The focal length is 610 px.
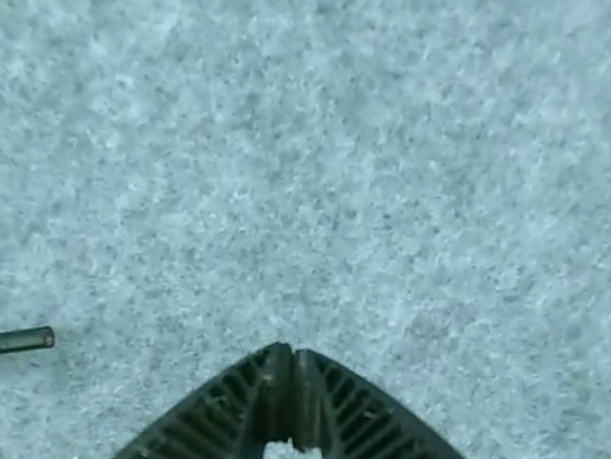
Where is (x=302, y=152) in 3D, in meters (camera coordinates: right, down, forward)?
(-0.001, -0.018, 0.148)

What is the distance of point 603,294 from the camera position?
152 millimetres

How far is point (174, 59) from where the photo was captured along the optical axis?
5.71 inches

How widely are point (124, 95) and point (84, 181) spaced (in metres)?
0.023

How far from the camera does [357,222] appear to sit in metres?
0.152

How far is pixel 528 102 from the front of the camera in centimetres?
14.3

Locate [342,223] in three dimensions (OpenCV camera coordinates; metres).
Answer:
(0.009, -0.002, 0.152)

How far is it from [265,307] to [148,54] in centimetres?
6.6

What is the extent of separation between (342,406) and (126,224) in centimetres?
7.8

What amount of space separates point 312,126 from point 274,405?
0.069m

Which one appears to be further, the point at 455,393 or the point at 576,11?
the point at 455,393

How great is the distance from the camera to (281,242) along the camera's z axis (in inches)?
6.02

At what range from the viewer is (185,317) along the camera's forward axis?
0.516 feet

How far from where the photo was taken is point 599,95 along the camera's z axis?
0.466 ft

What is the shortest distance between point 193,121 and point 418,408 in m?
0.093

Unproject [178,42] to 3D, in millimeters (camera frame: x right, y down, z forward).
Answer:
(-29, -43, 144)

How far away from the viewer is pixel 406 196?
15.0cm

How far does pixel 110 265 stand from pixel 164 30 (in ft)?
0.190

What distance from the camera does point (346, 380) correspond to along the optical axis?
0.108 m
